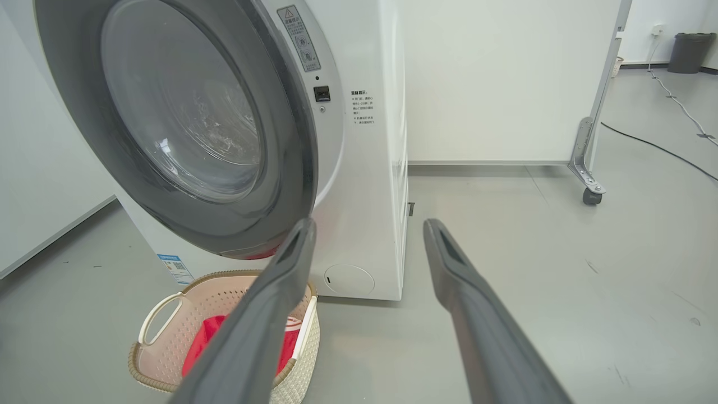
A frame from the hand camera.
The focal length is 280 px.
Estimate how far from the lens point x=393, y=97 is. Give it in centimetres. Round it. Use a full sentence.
From the viewpoint of this photo, point x=393, y=97 is 42 centimetres away.
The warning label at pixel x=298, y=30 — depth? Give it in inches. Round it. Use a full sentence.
Relative to the camera, the warning label at pixel x=298, y=30 sits at a depth of 13 inches.
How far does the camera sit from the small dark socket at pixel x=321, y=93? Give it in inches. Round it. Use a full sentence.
The depth of the small dark socket at pixel x=321, y=93 is 15 inches.
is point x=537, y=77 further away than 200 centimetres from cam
Nope.
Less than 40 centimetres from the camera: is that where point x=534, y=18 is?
Nope.
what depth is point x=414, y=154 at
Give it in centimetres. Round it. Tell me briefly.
Measured from the camera, point x=414, y=154 is 101 centimetres away.
